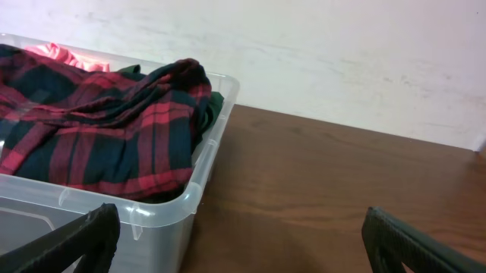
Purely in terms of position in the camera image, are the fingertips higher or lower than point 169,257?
The fingertips are higher in the camera image.
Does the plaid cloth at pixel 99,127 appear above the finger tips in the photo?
Yes.
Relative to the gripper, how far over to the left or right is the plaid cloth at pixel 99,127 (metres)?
0.135 m left, approximately.
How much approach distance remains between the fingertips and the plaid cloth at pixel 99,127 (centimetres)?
The plaid cloth at pixel 99,127 is 14.1 cm ahead.
